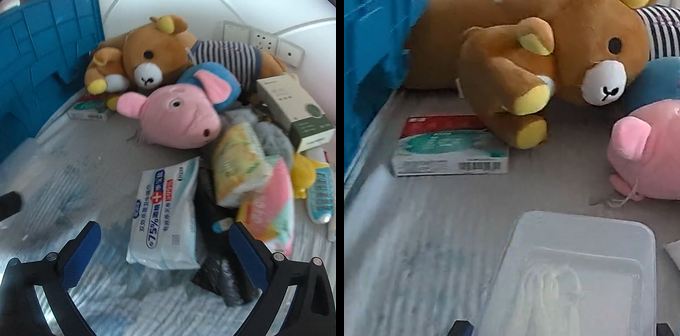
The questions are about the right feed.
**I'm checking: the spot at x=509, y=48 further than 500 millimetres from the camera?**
No

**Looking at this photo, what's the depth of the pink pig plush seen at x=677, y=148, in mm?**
235 millimetres

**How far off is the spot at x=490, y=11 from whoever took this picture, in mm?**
348 millimetres

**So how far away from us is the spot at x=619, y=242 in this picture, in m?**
0.139 metres

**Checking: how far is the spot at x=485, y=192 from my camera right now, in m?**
0.291 metres

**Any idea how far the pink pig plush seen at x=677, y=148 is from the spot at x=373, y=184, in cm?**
25.0 centimetres

